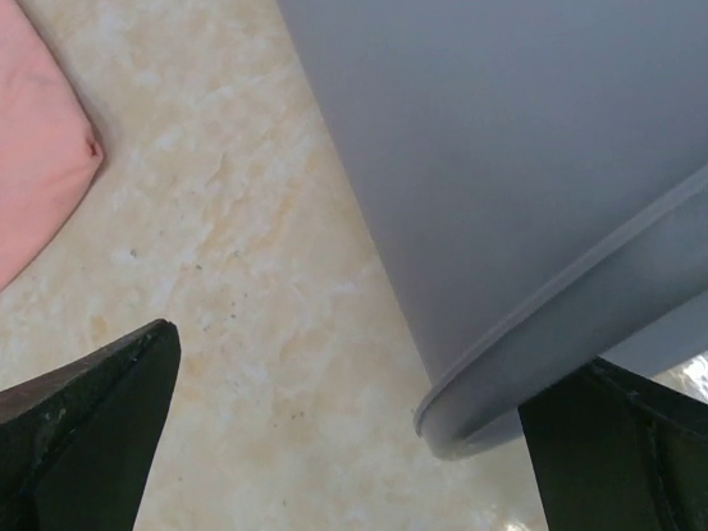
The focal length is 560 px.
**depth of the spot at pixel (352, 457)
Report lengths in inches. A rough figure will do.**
Around 12 inches.

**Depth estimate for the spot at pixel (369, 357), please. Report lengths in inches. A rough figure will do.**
Around 12 inches.

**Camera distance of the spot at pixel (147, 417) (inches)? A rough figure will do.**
Around 5 inches.

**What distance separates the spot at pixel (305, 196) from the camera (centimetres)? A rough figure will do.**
Around 35 centimetres.

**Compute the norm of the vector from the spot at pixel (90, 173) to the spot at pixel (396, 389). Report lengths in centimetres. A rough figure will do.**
Around 27 centimetres.

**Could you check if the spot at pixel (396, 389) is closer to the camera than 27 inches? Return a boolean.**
True

